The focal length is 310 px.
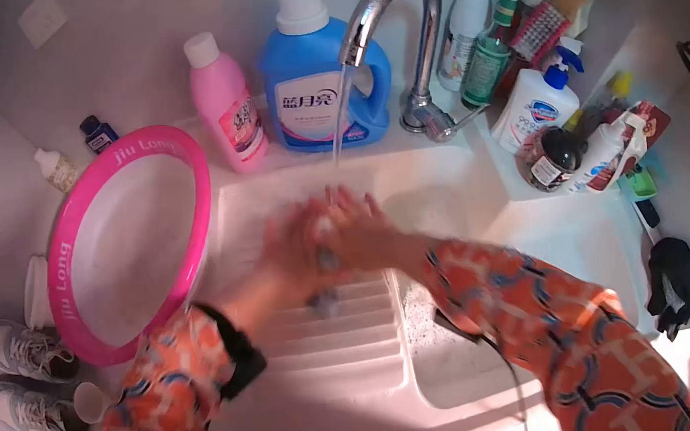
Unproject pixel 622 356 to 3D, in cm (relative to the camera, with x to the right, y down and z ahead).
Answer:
(18.1, 8.6, 12.0)

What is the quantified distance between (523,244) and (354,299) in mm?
331

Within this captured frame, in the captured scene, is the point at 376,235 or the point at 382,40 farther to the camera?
the point at 382,40

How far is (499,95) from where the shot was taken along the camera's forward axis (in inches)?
17.21

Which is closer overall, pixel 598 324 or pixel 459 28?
pixel 598 324

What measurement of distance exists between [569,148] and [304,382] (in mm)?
464

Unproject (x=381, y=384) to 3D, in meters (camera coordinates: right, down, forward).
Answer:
(0.043, 0.212, 0.340)

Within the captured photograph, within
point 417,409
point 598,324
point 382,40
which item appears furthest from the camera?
point 382,40

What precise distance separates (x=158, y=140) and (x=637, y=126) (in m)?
0.715

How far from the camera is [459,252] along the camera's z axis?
0.900 ft

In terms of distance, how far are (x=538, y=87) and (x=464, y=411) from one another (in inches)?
17.32

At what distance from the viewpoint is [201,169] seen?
1.176ft

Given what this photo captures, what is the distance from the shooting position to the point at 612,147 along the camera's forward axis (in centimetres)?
28.2

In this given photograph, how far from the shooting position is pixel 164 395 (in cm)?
17.0

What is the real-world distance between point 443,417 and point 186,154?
0.489 m

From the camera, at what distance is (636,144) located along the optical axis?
0.957 ft

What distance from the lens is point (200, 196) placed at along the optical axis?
1.114 feet

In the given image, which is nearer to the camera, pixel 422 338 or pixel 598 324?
pixel 598 324

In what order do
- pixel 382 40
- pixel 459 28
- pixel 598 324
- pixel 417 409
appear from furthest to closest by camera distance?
pixel 382 40, pixel 459 28, pixel 417 409, pixel 598 324

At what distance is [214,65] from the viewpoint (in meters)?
0.323

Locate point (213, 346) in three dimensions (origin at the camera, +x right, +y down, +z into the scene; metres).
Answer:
(-0.115, 0.107, 0.226)

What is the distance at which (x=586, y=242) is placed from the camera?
1.409 ft

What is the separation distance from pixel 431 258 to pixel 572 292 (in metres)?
0.142
